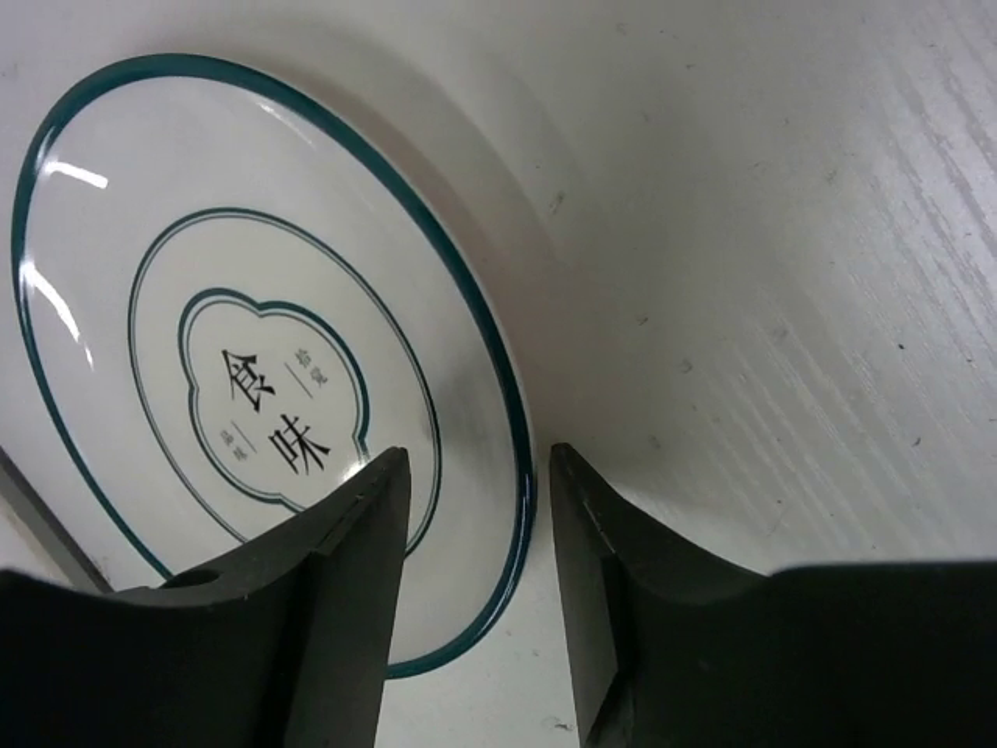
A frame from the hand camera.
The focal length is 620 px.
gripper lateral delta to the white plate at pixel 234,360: Left by 72 millimetres
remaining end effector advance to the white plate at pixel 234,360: 38 millimetres
